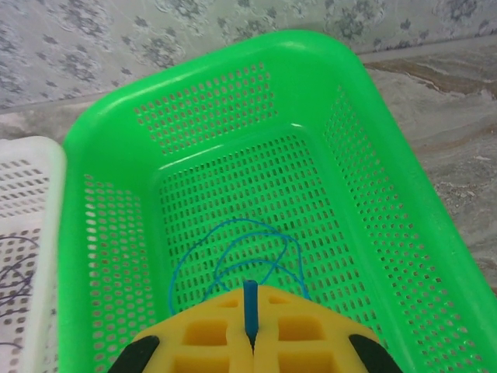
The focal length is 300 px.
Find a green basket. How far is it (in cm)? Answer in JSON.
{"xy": [210, 59], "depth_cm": 26.5}
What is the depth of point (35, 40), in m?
0.35
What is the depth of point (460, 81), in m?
0.33
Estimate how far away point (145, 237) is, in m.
0.30
